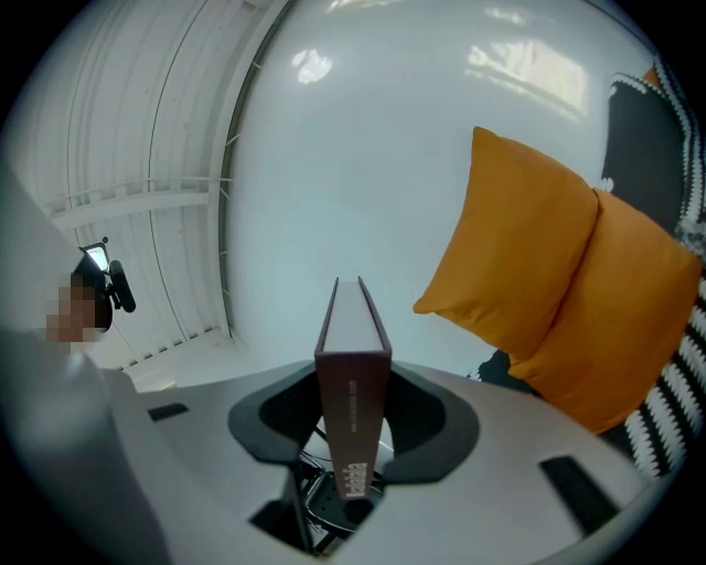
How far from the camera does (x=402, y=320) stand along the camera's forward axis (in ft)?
1.829

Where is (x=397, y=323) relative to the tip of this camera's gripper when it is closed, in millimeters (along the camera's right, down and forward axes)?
(167, 97, 463)

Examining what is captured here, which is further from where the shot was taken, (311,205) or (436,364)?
(311,205)

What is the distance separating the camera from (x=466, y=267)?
316 mm

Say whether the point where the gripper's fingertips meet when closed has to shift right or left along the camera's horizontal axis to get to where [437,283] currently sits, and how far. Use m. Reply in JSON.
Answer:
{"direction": "right", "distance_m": 0.215}

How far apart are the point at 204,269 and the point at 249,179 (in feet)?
4.262

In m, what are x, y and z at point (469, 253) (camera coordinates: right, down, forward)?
(0.250, -0.061, 0.310)

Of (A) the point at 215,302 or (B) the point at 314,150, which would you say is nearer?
(B) the point at 314,150

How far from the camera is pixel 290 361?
1.159 metres

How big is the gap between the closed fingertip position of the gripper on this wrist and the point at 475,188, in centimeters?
42.3

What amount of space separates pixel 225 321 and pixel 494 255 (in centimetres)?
271.0

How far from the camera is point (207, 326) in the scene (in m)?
1.943

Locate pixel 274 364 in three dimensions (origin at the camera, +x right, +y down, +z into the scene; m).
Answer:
(-0.756, 0.800, 1.418)

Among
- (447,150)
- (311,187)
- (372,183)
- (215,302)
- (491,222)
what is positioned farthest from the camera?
(215,302)

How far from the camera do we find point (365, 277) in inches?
23.43

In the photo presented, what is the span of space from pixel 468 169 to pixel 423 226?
19.8cm

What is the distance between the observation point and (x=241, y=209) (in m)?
1.028

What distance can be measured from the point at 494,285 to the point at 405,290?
27.7 cm

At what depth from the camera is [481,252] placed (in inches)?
11.31

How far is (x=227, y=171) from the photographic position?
1.049m

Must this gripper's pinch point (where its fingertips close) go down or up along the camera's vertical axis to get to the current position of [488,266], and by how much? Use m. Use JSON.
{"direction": "up", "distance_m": 0.083}

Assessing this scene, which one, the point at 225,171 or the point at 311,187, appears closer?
the point at 311,187

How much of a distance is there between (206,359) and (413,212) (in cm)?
282.7

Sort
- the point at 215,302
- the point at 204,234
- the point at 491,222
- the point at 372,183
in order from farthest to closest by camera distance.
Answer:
the point at 215,302
the point at 204,234
the point at 372,183
the point at 491,222

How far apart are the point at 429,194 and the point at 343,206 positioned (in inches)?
11.60

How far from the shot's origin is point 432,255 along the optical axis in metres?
0.445

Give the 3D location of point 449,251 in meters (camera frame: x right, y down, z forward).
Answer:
(0.231, -0.073, 0.360)
